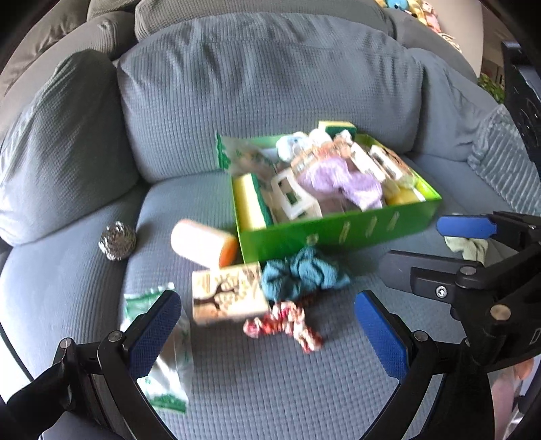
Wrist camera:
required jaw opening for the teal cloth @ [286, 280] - 4 cm
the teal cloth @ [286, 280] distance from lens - 18 cm
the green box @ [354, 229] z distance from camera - 21 cm
